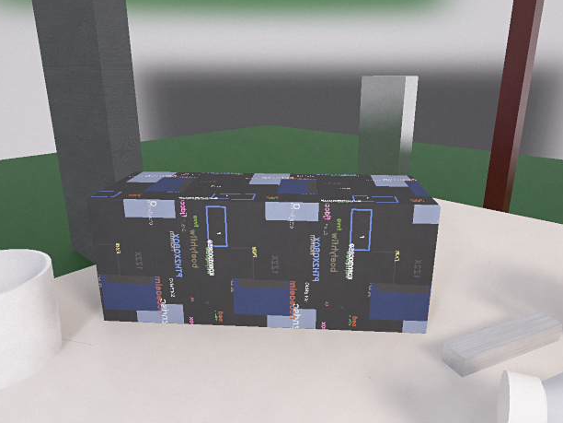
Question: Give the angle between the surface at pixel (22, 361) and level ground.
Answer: 87°

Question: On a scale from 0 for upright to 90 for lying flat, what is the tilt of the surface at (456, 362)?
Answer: 0°

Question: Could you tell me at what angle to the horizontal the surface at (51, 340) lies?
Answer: 87°

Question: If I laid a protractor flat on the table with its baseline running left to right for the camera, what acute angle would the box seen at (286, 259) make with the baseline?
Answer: 4°

